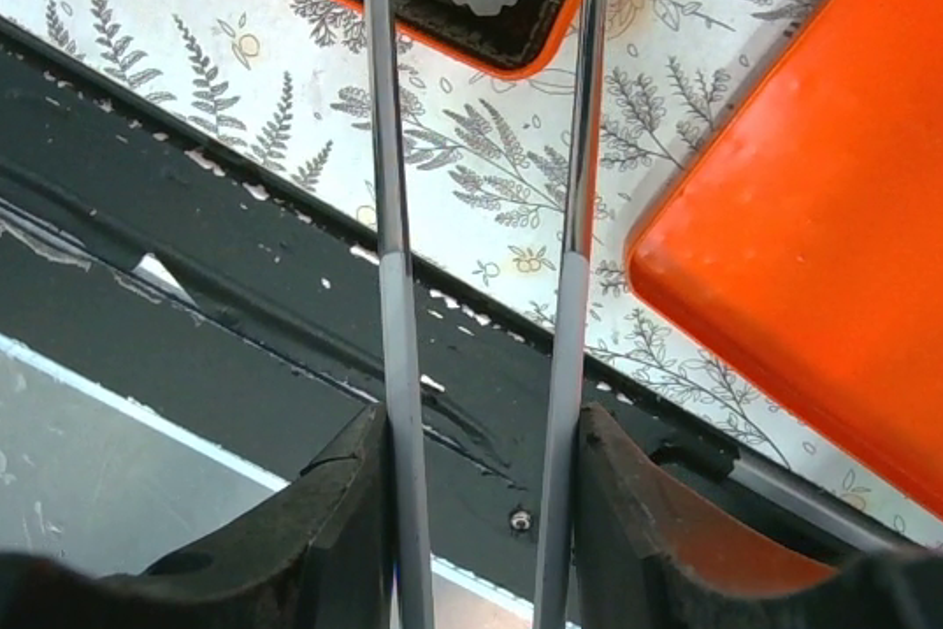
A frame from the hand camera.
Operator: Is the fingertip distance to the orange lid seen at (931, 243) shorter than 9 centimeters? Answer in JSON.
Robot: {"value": false}
